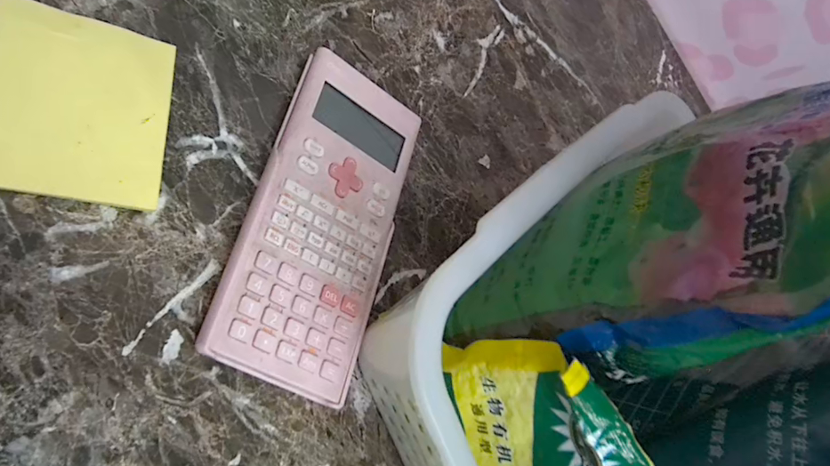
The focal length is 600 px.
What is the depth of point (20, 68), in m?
0.248
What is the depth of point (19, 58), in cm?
24.8
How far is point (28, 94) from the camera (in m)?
0.248
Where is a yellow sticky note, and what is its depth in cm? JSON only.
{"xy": [68, 112], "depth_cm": 25.6}
